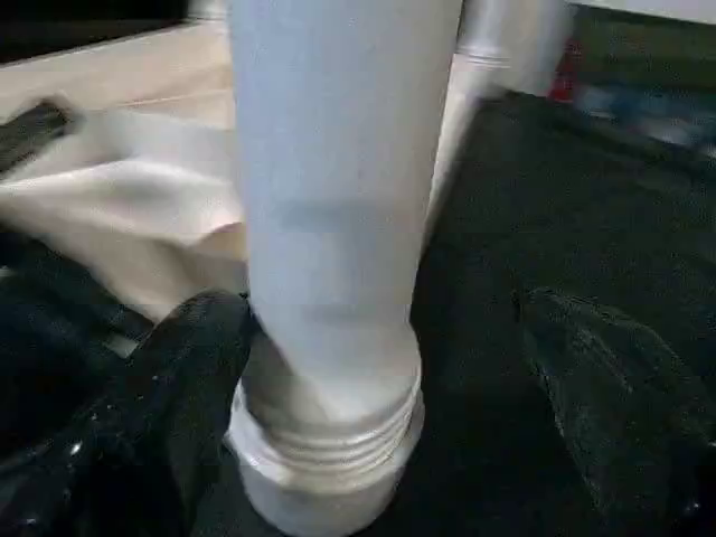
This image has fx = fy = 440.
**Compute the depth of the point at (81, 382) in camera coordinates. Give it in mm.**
Roughly 177mm

